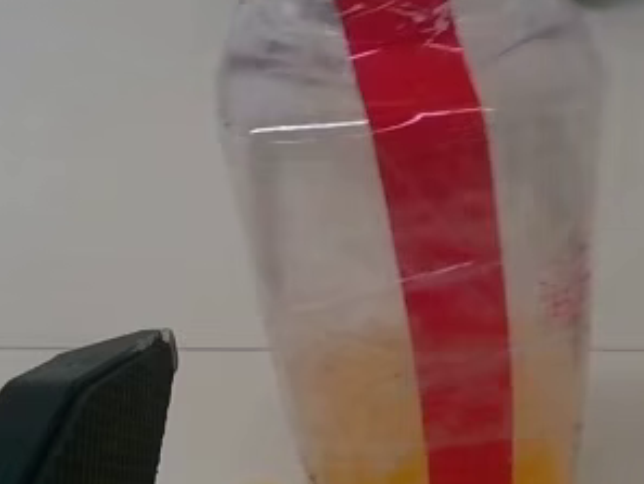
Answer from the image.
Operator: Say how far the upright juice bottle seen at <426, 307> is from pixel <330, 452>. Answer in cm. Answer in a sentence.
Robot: The Euclidean distance from the upright juice bottle seen at <426, 307> to pixel <330, 452> measures 2.9 cm.
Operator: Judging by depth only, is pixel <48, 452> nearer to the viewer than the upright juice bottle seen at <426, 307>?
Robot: Yes.
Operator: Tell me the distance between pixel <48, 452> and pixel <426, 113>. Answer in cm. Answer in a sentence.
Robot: The real-world distance between pixel <48, 452> and pixel <426, 113> is approximately 4.8 cm.
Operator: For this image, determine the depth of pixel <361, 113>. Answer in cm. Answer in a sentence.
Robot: In camera coordinates, pixel <361, 113> has a depth of 8.9 cm.
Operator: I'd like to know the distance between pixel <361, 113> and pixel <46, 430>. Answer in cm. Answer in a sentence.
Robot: Pixel <361, 113> and pixel <46, 430> sit about 4.3 cm from each other.
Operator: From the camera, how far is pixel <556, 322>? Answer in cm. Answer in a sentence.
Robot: In this image, the depth of pixel <556, 322> is roughly 10.6 cm.
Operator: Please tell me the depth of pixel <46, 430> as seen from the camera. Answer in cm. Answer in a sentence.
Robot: Pixel <46, 430> lies at roughly 7.1 cm from the camera.
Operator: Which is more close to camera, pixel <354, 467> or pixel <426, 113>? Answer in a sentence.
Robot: Between pixel <354, 467> and pixel <426, 113>, the one that comes first in depth is pixel <426, 113>.
